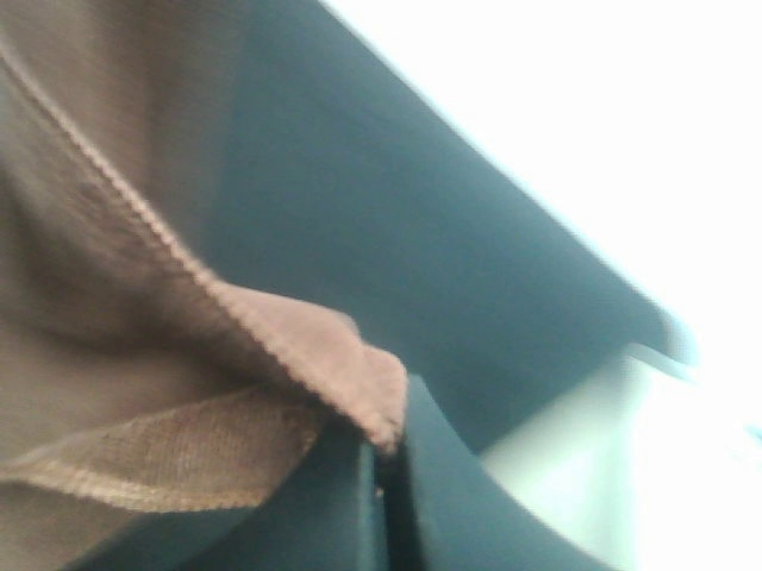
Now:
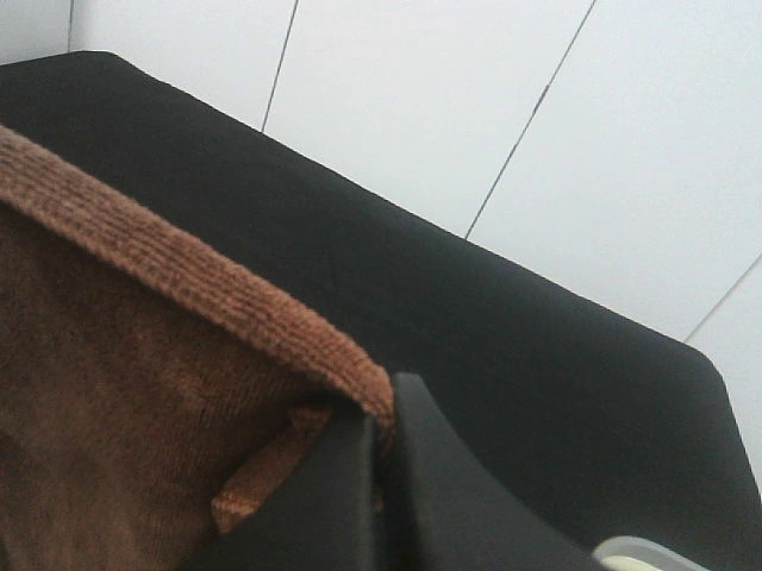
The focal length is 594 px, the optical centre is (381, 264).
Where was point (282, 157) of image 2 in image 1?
out of view
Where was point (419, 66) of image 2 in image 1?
out of view
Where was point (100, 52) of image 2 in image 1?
out of view
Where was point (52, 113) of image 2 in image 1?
out of view
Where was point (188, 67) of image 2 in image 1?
out of view
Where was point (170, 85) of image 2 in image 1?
out of view
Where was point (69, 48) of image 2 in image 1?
out of view
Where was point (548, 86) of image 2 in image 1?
out of view
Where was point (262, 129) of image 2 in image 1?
out of view
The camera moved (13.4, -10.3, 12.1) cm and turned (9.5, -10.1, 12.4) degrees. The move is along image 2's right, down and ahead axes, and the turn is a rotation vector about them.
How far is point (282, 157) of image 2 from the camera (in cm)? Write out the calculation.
In image 1: out of view, so can't triangulate
Estimated depth ≈ 90.7 cm
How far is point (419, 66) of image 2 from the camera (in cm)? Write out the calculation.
In image 1: out of view, so can't triangulate
Estimated depth ≈ 82.9 cm
